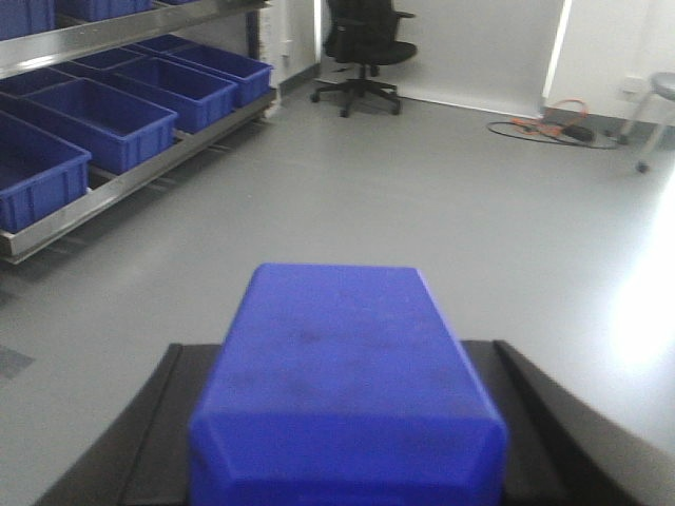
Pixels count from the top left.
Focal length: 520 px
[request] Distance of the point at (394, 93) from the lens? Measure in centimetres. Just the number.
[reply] 358.7
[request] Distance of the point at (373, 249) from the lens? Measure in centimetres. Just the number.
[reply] 205.6
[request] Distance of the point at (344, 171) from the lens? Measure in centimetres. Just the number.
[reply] 268.3
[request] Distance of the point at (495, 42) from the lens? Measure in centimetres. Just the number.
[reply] 343.6
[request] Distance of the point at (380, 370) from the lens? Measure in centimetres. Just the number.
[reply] 8.4
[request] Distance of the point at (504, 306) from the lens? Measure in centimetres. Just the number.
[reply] 178.7
